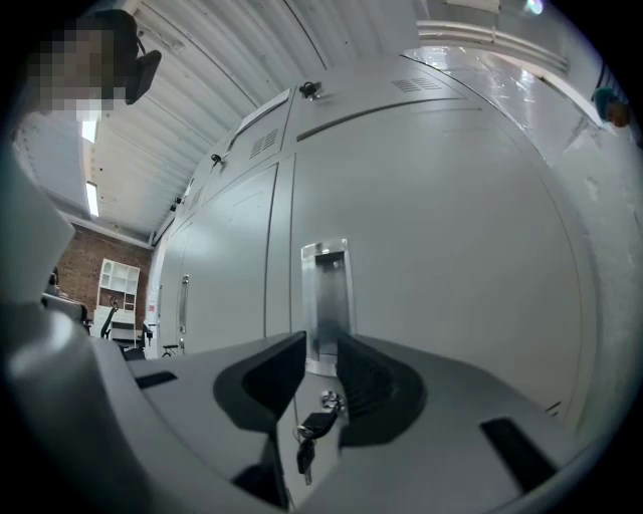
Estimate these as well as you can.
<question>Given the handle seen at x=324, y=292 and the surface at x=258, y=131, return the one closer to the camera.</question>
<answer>The handle seen at x=324, y=292.</answer>
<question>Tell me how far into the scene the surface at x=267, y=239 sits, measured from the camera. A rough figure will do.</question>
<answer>0.16 m.</answer>
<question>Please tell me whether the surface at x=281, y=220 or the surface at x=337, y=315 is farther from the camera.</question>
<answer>The surface at x=281, y=220.</answer>
